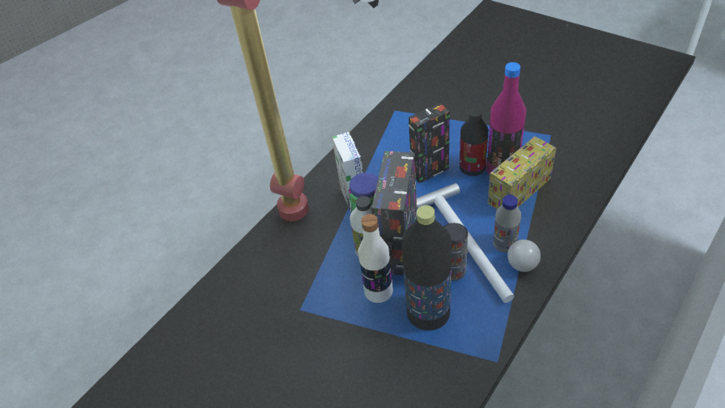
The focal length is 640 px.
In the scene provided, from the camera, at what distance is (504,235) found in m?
1.332

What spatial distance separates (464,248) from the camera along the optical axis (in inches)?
49.87

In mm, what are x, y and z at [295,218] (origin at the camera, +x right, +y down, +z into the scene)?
(-155, 35, 1481)

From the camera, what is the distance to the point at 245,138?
9.285 feet

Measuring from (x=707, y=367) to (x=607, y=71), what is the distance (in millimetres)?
1227

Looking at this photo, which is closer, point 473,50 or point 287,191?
point 287,191

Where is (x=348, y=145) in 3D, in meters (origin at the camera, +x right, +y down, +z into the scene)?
(-0.031, -0.128, 1.392)

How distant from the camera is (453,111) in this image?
1.696m

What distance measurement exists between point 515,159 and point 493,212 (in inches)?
5.16

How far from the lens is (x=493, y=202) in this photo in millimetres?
1450

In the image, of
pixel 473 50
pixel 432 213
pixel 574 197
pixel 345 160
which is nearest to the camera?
pixel 432 213

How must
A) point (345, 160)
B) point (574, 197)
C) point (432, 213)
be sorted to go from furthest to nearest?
point (574, 197)
point (345, 160)
point (432, 213)

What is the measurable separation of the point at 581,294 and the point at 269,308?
1.237m

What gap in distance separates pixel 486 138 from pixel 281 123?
478 mm

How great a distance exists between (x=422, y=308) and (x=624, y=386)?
40.99 inches

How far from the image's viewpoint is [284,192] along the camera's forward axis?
1424mm

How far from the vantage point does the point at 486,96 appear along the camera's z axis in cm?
172.3

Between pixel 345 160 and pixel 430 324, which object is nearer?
pixel 430 324

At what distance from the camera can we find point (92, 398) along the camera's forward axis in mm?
1236

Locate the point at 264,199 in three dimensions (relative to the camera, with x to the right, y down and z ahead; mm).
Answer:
(-397, -18, 2570)

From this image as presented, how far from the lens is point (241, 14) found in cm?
110.0

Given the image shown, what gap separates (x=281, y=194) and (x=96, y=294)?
1.246 metres

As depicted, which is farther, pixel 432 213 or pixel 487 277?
pixel 487 277
